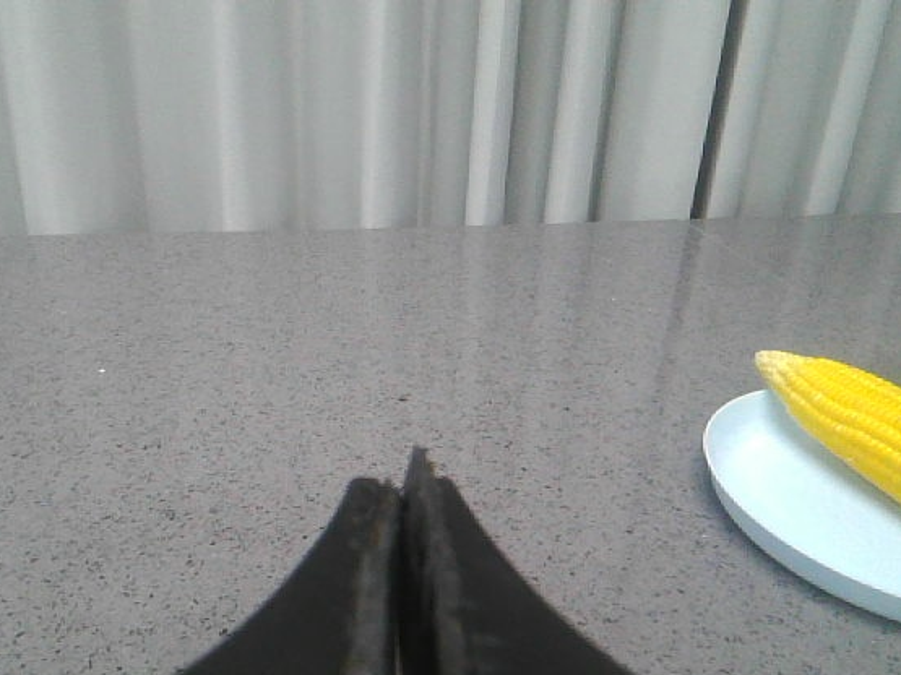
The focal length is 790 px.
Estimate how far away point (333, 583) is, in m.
0.086
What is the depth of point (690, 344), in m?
0.560
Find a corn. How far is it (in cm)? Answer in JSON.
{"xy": [864, 417], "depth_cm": 39.3}
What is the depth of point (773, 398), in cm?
45.7
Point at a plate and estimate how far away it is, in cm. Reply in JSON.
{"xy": [791, 495], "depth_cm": 39.7}
